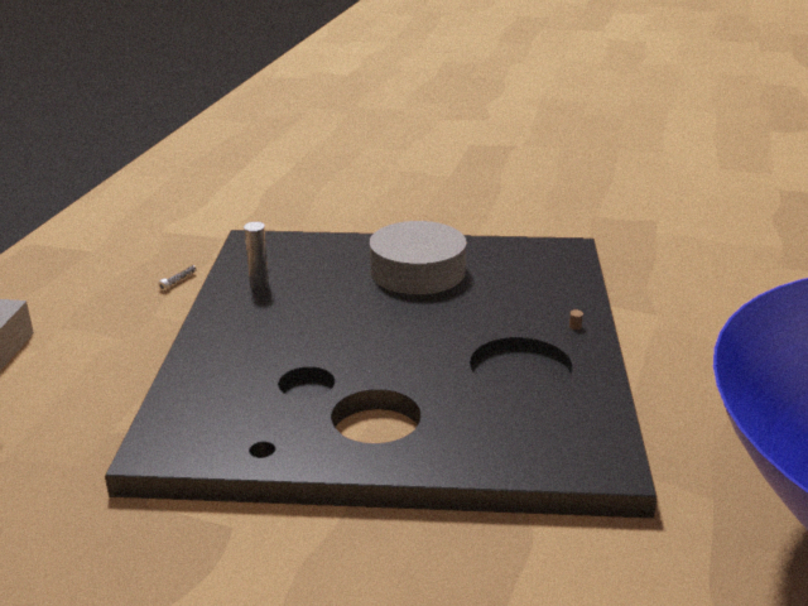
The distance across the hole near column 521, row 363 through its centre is 1.8 in.
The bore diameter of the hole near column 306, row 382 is 1.0 in.
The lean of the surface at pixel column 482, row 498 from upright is 0 degrees.
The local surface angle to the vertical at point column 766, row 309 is 25 degrees.
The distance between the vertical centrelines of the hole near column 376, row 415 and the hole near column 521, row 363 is 2.9 in.
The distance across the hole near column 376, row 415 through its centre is 1.5 in.
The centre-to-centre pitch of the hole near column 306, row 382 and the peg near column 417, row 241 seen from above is 4.4 in.
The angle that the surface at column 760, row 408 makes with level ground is 52 degrees.
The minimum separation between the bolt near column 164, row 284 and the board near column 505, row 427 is 0.4 in.
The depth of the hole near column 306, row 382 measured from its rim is 0.3 in.
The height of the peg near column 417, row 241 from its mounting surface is 0.7 in.
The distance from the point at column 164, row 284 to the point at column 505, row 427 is 8.3 in.
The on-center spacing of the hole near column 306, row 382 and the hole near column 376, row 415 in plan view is 1.5 in.
